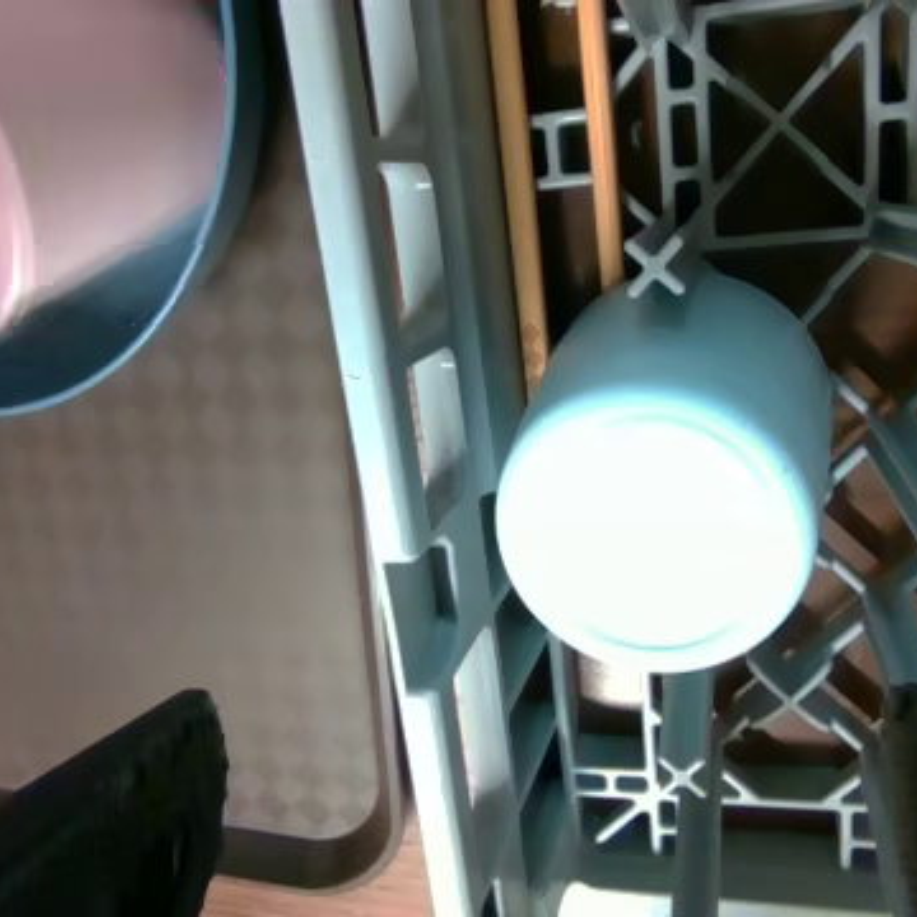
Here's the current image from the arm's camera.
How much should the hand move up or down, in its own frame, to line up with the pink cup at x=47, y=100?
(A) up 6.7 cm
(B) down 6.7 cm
A
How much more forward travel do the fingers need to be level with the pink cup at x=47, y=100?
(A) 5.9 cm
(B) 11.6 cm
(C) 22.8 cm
B
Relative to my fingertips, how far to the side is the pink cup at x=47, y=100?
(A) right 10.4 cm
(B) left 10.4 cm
B
